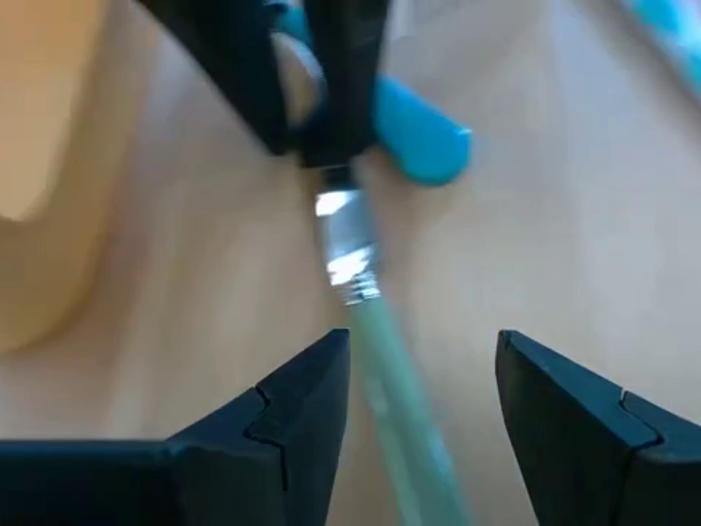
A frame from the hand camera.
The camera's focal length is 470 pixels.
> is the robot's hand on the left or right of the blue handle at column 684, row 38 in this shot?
left
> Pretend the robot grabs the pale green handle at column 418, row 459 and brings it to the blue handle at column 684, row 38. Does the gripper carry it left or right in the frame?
right
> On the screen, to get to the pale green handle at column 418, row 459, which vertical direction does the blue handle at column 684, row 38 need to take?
down
